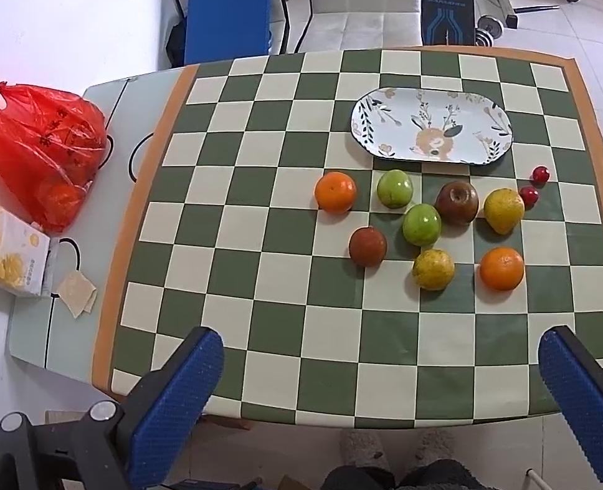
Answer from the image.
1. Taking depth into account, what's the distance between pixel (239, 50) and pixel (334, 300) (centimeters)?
about 96.0 cm
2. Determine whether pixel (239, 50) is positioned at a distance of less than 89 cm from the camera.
no
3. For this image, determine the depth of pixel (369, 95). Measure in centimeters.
about 63.1 cm
